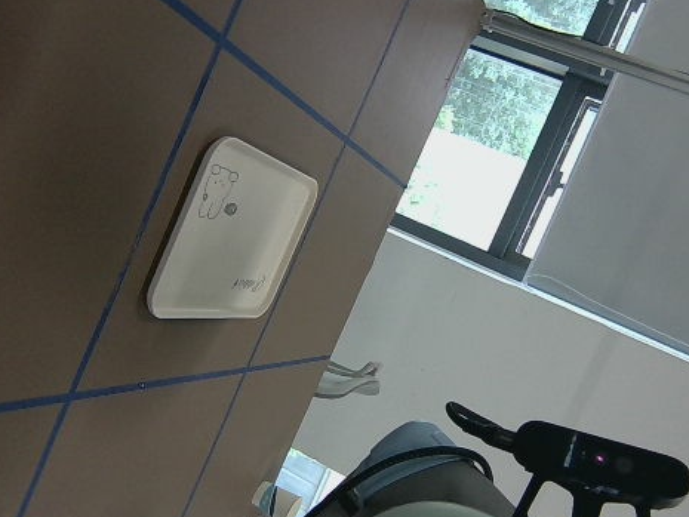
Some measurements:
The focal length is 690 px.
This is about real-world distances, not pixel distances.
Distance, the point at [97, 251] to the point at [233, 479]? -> 712 mm
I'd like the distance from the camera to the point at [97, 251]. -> 674 mm
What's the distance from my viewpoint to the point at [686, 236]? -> 2318 mm
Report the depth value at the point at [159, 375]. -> 870 mm
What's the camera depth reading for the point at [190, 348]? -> 915 mm
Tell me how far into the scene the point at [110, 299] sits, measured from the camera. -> 722 mm
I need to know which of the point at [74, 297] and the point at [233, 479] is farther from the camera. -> the point at [233, 479]
